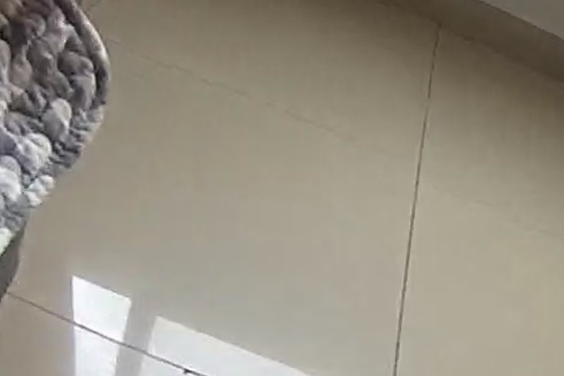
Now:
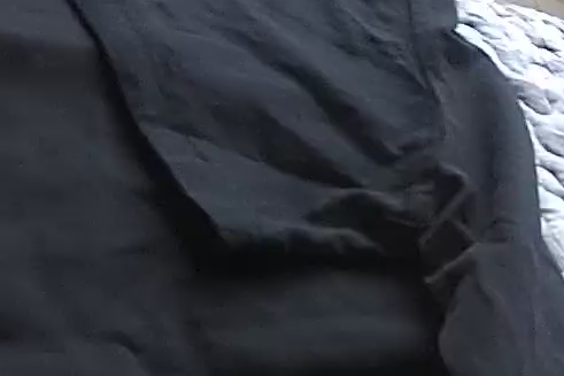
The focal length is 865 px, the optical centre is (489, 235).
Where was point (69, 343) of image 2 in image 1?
out of view
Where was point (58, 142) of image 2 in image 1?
out of view
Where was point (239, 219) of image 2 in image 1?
out of view
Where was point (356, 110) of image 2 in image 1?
out of view
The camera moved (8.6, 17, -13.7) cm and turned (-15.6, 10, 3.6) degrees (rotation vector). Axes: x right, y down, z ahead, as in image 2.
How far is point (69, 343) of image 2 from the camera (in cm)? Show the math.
Match in image 1: out of view, so can't triangulate
Depth by eye ~ 17.2 cm
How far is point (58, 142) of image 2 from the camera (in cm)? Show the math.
Match in image 1: out of view, so can't triangulate
Depth by eye ~ 20.9 cm
